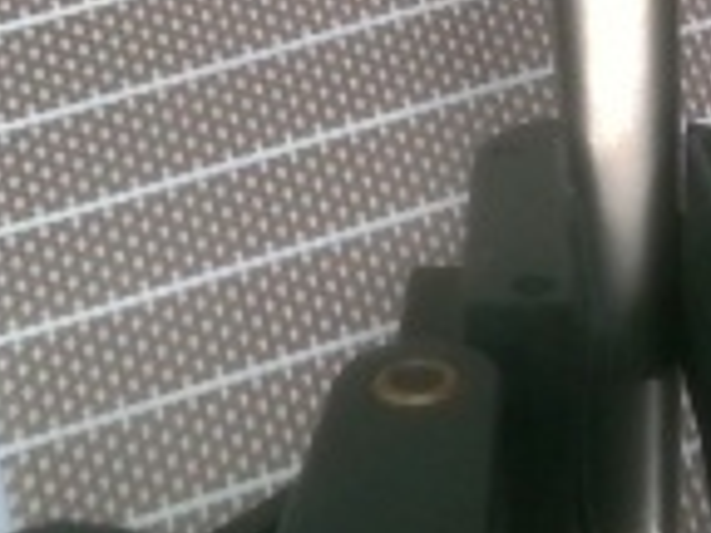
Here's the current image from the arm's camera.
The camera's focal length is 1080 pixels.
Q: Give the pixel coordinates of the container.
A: not in view
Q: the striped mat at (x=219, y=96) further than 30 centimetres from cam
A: no
